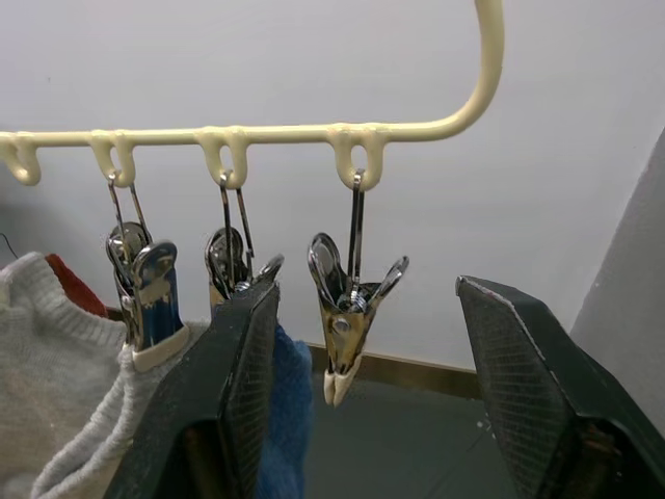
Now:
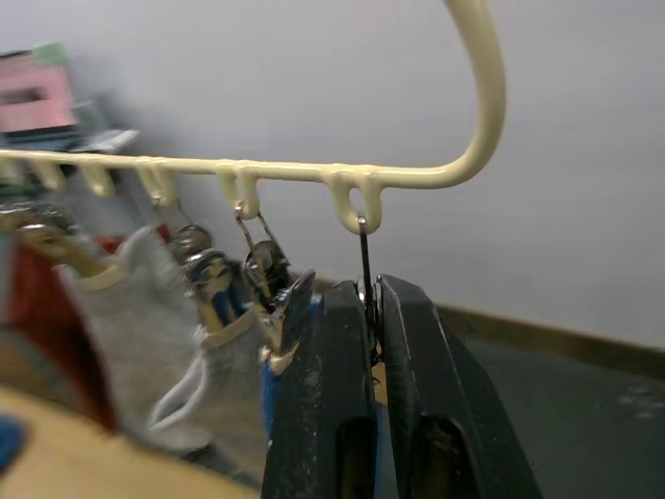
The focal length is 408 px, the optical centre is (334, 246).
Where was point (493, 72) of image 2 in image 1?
moved
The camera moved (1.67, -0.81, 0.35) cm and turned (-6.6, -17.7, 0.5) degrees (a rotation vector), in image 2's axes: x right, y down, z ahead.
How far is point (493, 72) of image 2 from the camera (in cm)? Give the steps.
Match in image 1: it moved, so can't triangulate
Depth by eye ~ 9.3 cm
